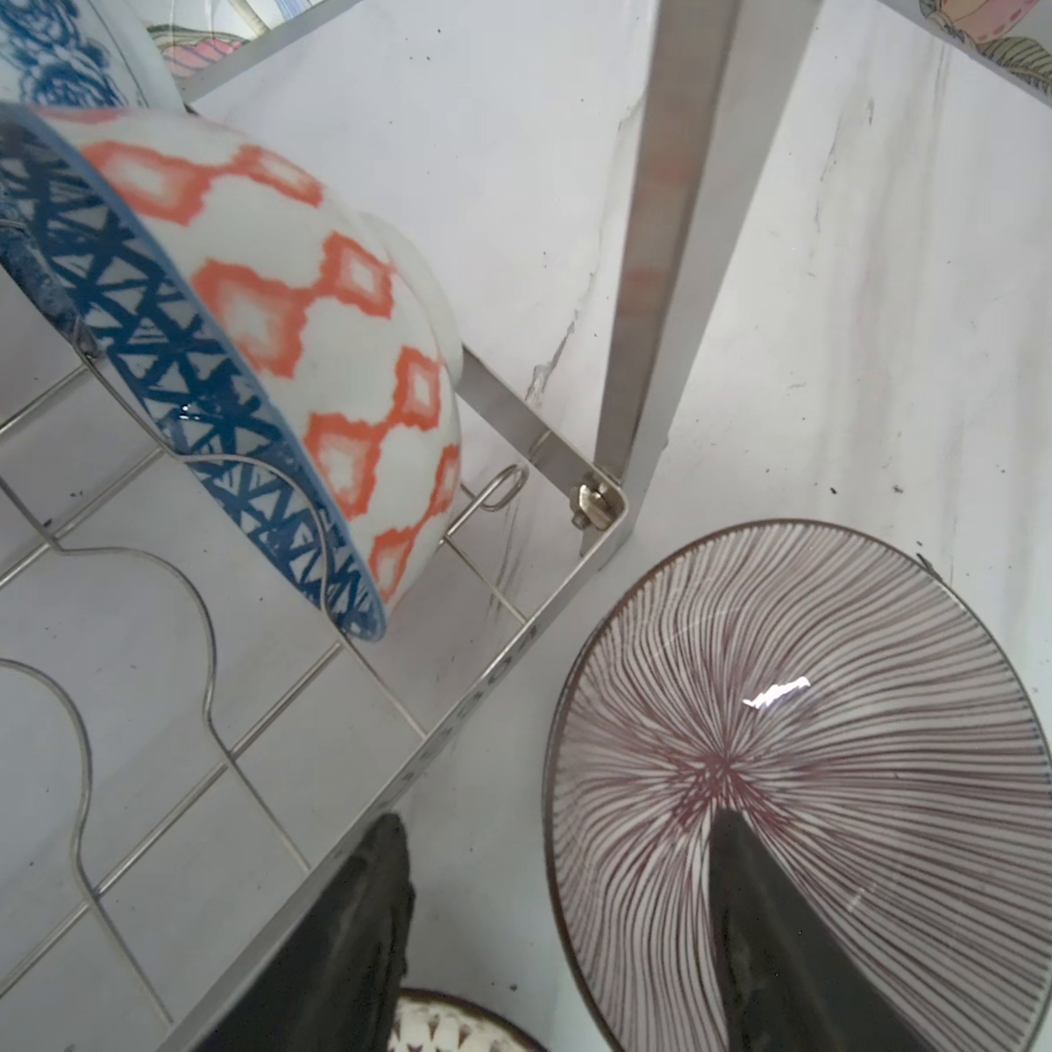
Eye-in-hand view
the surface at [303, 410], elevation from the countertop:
0.12 m
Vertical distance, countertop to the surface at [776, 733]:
0.04 m
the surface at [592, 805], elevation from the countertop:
0.05 m
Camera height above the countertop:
0.20 m
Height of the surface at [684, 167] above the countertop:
0.15 m
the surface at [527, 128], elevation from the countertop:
0.00 m
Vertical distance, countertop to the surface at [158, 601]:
0.00 m
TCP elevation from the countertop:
0.10 m
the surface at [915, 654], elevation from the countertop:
0.06 m
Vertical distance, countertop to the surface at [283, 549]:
0.03 m
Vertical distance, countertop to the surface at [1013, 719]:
0.07 m
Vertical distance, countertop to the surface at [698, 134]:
0.16 m
